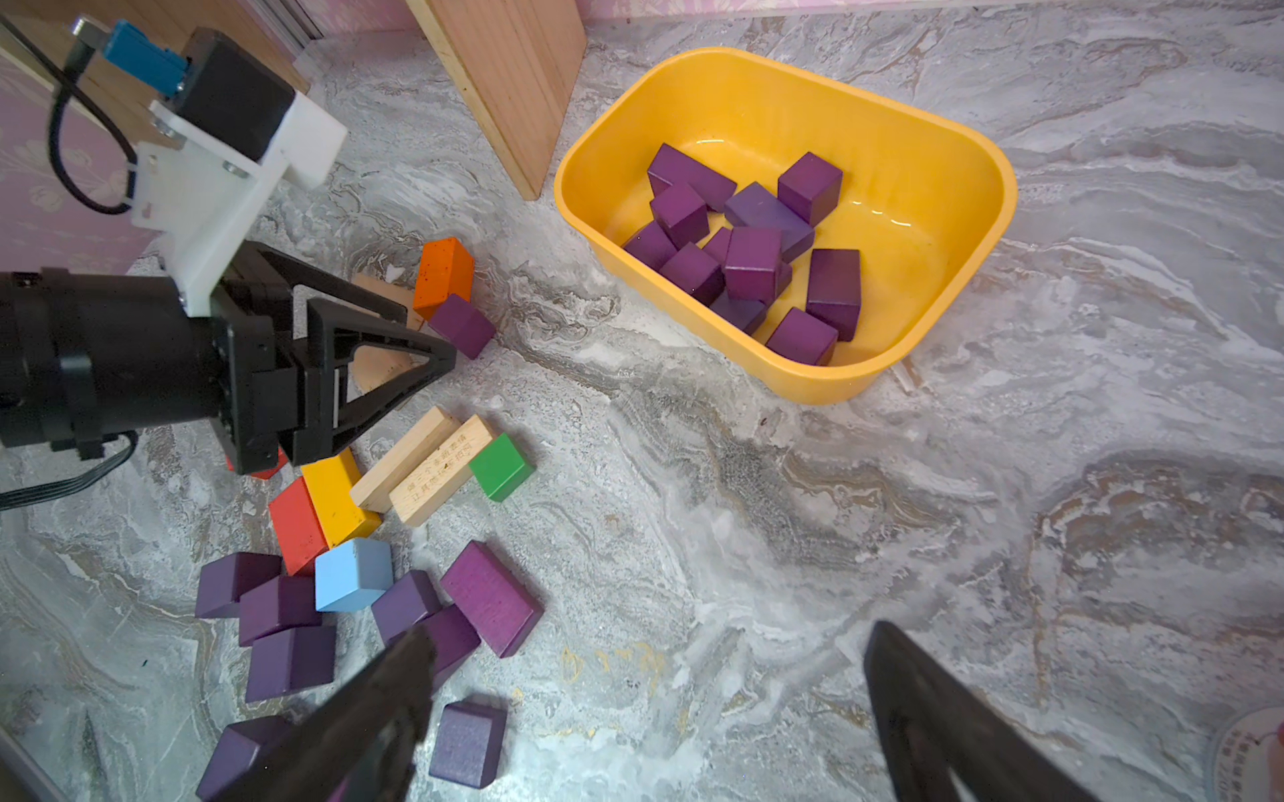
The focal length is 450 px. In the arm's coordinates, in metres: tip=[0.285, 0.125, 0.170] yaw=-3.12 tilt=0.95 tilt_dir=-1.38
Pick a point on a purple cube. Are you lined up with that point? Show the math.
Purple cube: at (234, 575)
Spot straight below the gripper: (712, 643)
Error right in the image: about -0.296 m
Error up in the image: about 0.030 m
Image right, in the arm's axes = (cos(yaw), sin(yaw)) = (cos(-3.12), sin(-3.12)) = (-1.000, -0.022)
Image up, in the arm's axes = (-sin(yaw), cos(yaw)) = (0.022, -1.000)
Move = error right * image right + error up * image up = -0.296 * (-1.000, -0.022) + 0.030 * (0.022, -1.000) = (0.297, -0.023) m
Target = tip + move = (0.285, 0.125) + (0.297, -0.023) = (0.582, 0.102) m
Distance to move = sqrt(0.297^2 + (-0.023)^2) = 0.298 m
Lined up (within 0.02 m)? 0.298 >= 0.02, so no
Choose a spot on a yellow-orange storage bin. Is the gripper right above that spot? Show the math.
Yellow-orange storage bin: at (925, 210)
Spot straight below the gripper: (712, 643)
Error right in the image: about 0.146 m
Error up in the image: about 0.224 m
Image right, in the arm's axes = (cos(yaw), sin(yaw)) = (cos(-3.12), sin(-3.12)) = (-1.000, -0.022)
Image up, in the arm's axes = (-sin(yaw), cos(yaw)) = (0.022, -1.000)
Move = error right * image right + error up * image up = 0.146 * (-1.000, -0.022) + 0.224 * (0.022, -1.000) = (-0.141, -0.227) m
Target = tip + move = (0.285, 0.125) + (-0.141, -0.227) = (0.144, -0.102) m
Distance to move = sqrt((-0.141)^2 + (-0.227)^2) = 0.267 m
Lined up (within 0.02 m)? 0.267 >= 0.02, so no
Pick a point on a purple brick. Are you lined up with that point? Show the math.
Purple brick: at (501, 608)
Spot straight below the gripper: (712, 643)
Error right in the image: about -0.116 m
Error up in the image: about 0.015 m
Image right, in the arm's axes = (cos(yaw), sin(yaw)) = (cos(-3.12), sin(-3.12)) = (-1.000, -0.022)
Image up, in the arm's axes = (-sin(yaw), cos(yaw)) = (0.022, -1.000)
Move = error right * image right + error up * image up = -0.116 * (-1.000, -0.022) + 0.015 * (0.022, -1.000) = (0.116, -0.012) m
Target = tip + move = (0.285, 0.125) + (0.116, -0.012) = (0.401, 0.113) m
Distance to move = sqrt(0.116^2 + (-0.012)^2) = 0.117 m
Lined up (within 0.02 m)? 0.117 >= 0.02, so no
